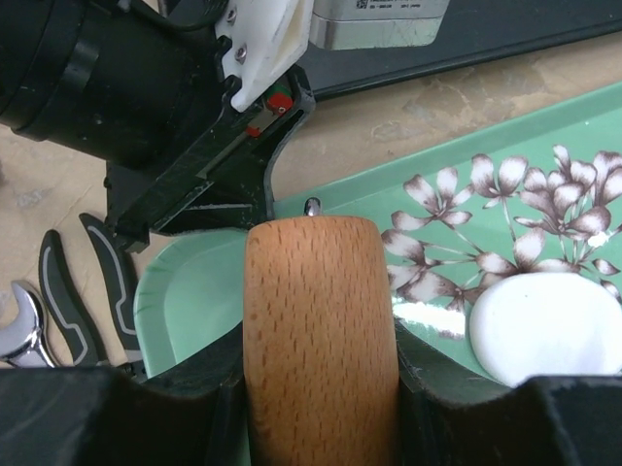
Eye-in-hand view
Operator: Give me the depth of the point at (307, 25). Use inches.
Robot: 4.5 inches or so.
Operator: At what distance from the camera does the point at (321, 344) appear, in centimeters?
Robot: It's about 7.9 centimeters away.
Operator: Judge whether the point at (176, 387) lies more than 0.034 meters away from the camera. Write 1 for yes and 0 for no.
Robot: 1
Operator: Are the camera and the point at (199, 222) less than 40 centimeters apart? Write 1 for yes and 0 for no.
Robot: 1
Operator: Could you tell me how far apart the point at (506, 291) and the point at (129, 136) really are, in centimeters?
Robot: That's roughly 20.9 centimeters.
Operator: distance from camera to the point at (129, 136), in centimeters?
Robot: Approximately 14.6 centimeters.
